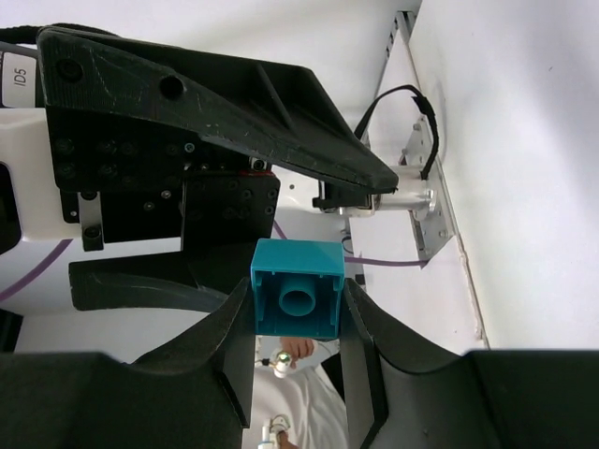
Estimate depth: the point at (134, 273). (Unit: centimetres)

16.2 cm

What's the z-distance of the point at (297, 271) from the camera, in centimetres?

12.3 cm

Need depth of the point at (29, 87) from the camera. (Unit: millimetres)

187 mm

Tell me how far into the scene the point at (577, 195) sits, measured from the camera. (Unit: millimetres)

272 mm

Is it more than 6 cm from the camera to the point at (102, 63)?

yes

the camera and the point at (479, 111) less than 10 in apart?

no

